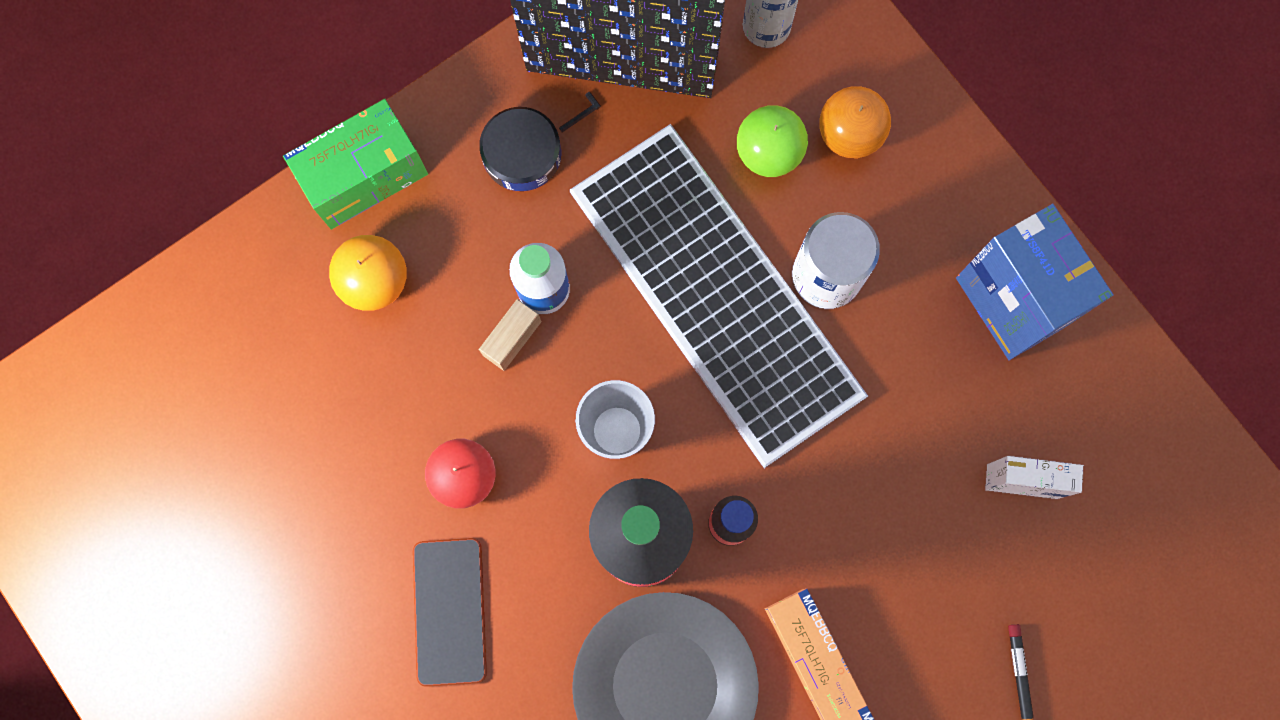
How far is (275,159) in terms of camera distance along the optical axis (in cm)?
228.9

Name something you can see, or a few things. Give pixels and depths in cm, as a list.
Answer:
- box (1032, 282): 120.8 cm
- cup (615, 419): 133.9 cm

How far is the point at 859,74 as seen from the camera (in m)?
1.412

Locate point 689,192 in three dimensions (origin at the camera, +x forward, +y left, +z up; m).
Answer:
(1.374, -0.052, 0.177)

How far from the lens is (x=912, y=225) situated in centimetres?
138.0

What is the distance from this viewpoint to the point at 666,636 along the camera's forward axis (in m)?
1.298

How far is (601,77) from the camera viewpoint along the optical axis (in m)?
1.398

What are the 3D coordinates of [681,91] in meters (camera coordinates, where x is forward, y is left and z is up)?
(1.401, -0.045, 0.290)

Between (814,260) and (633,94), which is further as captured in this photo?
(633,94)

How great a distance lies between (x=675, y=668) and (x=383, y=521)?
33.2cm

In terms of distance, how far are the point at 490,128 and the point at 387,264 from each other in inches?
7.32

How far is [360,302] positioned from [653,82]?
0.389 m

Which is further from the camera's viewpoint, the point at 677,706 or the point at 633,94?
the point at 633,94

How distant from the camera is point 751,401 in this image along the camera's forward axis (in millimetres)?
1332

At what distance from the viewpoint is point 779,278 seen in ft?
4.448

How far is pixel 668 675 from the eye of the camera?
1.291 m

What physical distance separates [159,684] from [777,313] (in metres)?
0.728
